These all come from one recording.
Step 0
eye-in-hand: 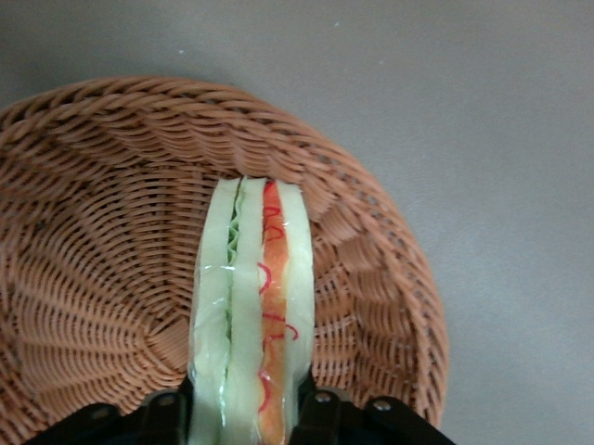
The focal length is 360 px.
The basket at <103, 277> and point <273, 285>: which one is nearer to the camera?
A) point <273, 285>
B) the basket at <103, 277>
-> A
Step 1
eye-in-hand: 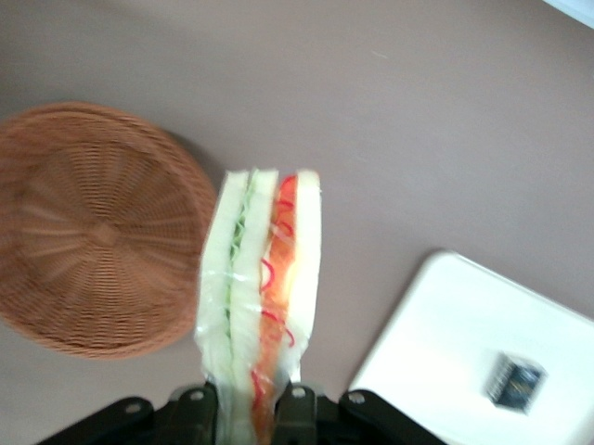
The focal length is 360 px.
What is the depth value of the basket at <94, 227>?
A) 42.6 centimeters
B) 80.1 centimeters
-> A
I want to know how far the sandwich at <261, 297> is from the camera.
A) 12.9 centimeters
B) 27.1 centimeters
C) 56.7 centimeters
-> A
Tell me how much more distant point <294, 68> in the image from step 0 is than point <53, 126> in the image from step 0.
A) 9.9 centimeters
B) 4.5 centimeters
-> B
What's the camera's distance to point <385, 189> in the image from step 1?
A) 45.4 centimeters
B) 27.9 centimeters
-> A
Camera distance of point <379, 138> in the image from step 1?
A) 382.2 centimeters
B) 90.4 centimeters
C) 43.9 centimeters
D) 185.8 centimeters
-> C
